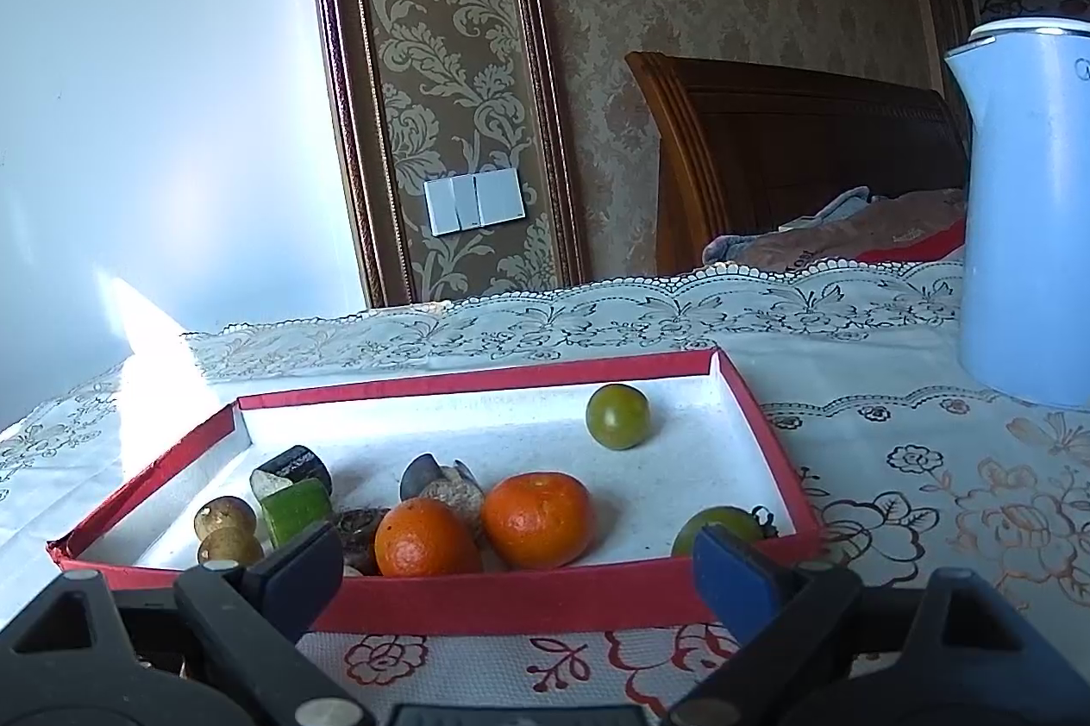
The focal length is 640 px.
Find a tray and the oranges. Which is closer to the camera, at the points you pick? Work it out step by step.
Tray: at (501, 606), depth ≈ 20.3 cm
Oranges: at (538, 520), depth ≈ 23.3 cm
Depths: 20.3 < 23.3
Closer to the camera: tray
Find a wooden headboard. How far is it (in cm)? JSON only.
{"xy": [797, 147], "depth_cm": 138.8}
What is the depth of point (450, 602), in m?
0.203
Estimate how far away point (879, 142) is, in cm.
164.2
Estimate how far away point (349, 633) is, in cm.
22.2
